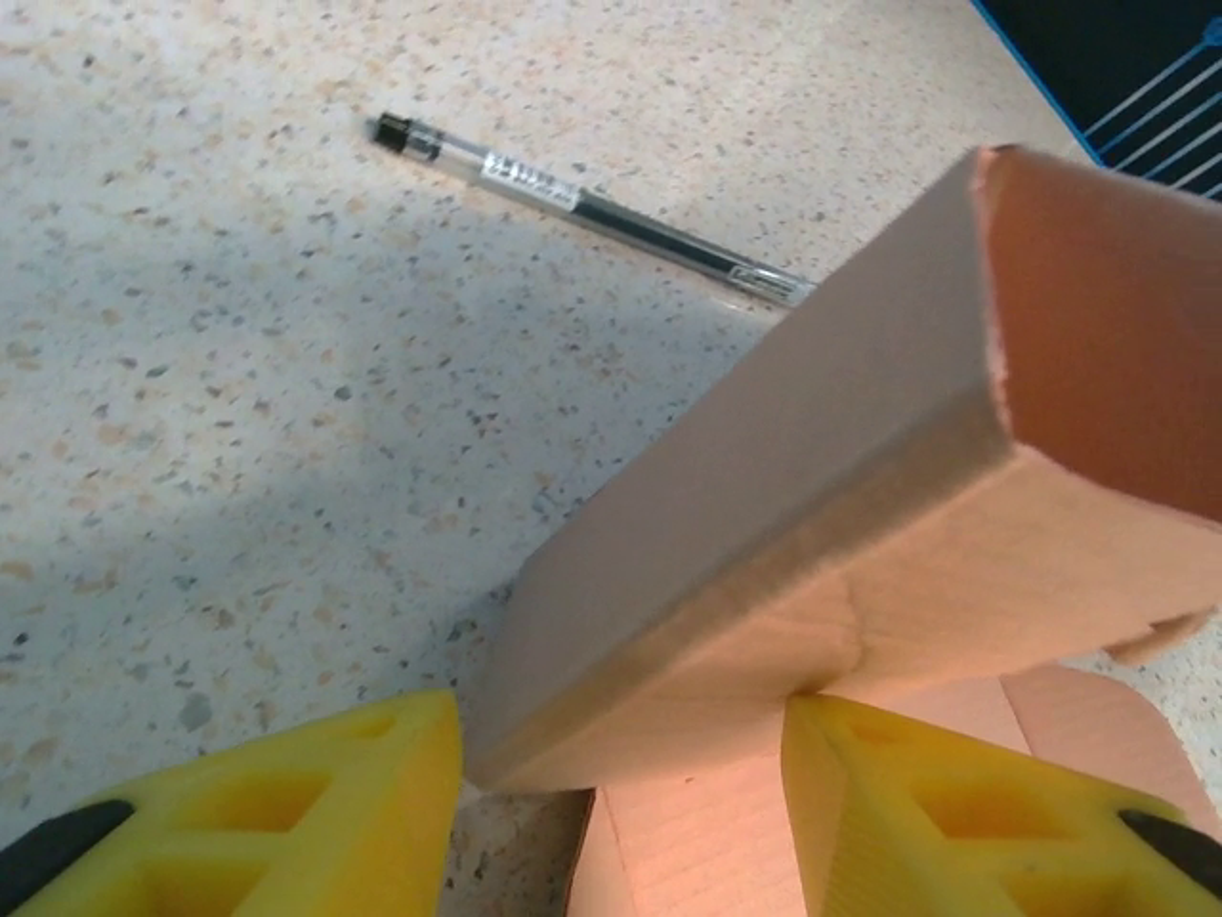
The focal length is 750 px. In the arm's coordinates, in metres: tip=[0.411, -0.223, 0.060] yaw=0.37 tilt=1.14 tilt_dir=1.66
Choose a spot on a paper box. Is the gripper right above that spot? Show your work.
Paper box: at (802, 518)
Where the gripper would land: (621, 730)
Gap right in the picture ≈ -0.009 m (as if seen from straight overhead; perspective puts the point's pixel right of the landing spot)
Gap up in the picture ≈ 0.008 m
Picture right, in the arm's axes = (cos(yaw), sin(yaw)) = (cos(0.37), sin(0.37)) = (0.932, 0.362)
Picture up, in the arm's axes = (-sin(yaw), cos(yaw)) = (-0.362, 0.932)
Move = gap right × picture right + gap up × picture up = -0.009 × (0.932, 0.362) + 0.008 × (-0.362, 0.932) = (-0.011, 0.004) m
Target = tip + move = (0.411, -0.223) + (-0.011, 0.004) = (0.400, -0.219) m
Length of the move = √((-0.011)² + 0.004²) = 0.012 m
Lined up (within 0.02 m)? 0.012 < 0.02, so yes
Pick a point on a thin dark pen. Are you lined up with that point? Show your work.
Thin dark pen: at (583, 201)
Where the gripper would land: (621, 730)
Gap right in the picture ≈ 0.007 m (as if seen from straight overhead; perspective puts the point's pixel left of the landing spot)
Gap up in the picture ≈ 0.145 m
Picture right, in the arm's axes = (cos(yaw), sin(yaw)) = (cos(0.37), sin(0.37)) = (0.932, 0.362)
Picture up, in the arm's axes = (-sin(yaw), cos(yaw)) = (-0.362, 0.932)
Move = gap right × picture right + gap up × picture up = 0.007 × (0.932, 0.362) + 0.145 × (-0.362, 0.932) = (-0.046, 0.138) m
Target = tip + move = (0.411, -0.223) + (-0.046, 0.138) = (0.365, -0.085) m
Length of the move = √((-0.046)² + 0.138²) = 0.145 m
Lined up (within 0.02 m)? 0.145 ≥ 0.02, so no
